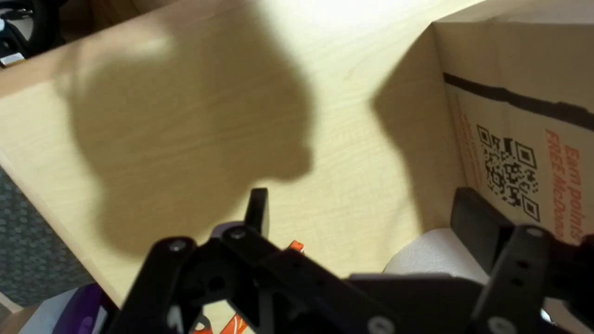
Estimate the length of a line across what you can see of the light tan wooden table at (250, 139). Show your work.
Physical size ≈ 51.9 cm
Opposite edges: (6, 171), (448, 114)
Size in the image = √((448 - 6)² + (171 - 114)²) = 446 px
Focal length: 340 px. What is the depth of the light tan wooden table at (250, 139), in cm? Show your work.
Distance from the camera = focal length × physical size / size in the image = 340 × 51.9 / 446 = 39.6 cm
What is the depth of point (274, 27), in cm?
35.2
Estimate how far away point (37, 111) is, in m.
0.365
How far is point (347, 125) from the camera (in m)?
0.404
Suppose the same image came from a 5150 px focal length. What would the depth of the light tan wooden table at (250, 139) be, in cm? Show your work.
Distance from the camera = focal length × physical size / size in the image = 5150 × 51.9 / 446 = 599.3 cm
